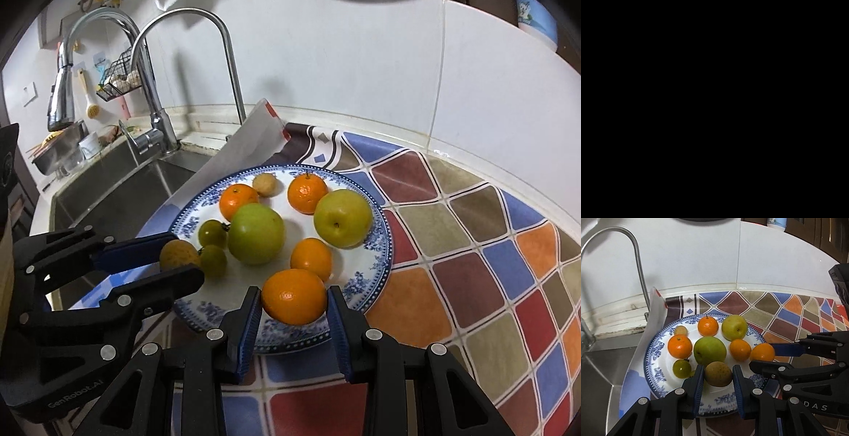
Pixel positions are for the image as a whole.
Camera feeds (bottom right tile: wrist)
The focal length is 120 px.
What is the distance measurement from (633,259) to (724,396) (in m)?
0.363

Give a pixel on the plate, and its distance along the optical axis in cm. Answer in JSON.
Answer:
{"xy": [655, 353], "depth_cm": 19.9}

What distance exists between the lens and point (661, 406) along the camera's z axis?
6.4cm

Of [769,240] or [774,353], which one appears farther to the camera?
[769,240]

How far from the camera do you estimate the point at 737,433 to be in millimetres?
107

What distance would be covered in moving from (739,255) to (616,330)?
402 mm

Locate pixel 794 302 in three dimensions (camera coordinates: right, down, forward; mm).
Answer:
(266, -89, 354)

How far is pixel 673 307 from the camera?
1.039 ft

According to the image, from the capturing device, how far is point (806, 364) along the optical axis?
18.4cm

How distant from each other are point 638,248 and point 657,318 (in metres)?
0.156

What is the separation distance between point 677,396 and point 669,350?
0.129 metres

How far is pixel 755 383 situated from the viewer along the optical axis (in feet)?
0.508

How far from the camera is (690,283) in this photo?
0.317m

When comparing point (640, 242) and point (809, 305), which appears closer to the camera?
point (640, 242)

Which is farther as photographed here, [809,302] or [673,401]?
[809,302]

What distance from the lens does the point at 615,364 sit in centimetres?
20.9

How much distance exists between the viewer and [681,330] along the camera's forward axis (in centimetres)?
23.0

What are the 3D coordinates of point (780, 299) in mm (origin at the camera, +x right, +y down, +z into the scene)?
(206, -91, 347)
